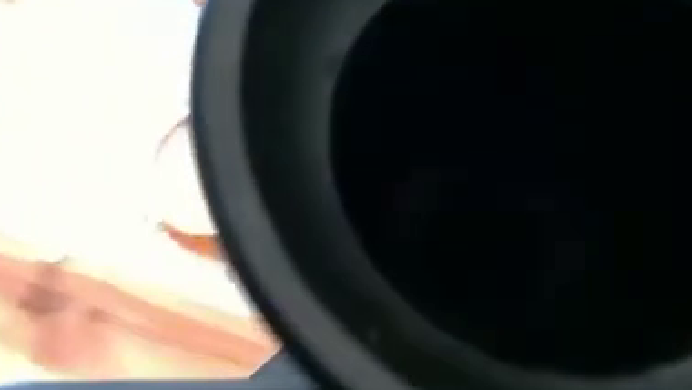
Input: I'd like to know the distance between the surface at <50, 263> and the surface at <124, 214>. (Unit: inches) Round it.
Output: 7
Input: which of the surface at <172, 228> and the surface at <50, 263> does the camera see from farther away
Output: surface at <50, 263>
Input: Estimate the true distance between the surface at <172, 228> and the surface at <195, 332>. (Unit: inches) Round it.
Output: 6
